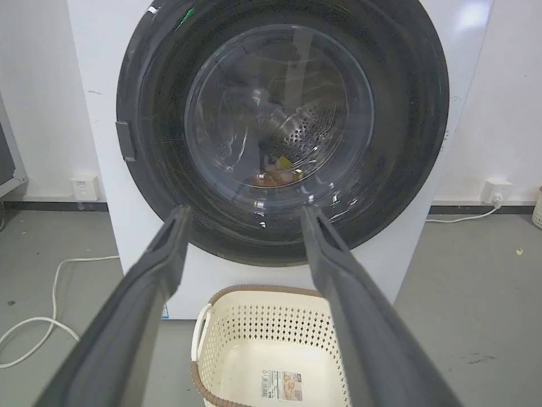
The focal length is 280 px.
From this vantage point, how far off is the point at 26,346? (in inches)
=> 23.2
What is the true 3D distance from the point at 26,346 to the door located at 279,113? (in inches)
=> 30.4
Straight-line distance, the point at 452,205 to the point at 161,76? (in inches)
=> 48.9
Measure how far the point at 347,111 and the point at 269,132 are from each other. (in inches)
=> 5.4
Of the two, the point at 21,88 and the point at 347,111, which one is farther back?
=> point at 21,88
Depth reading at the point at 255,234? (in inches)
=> 19.9
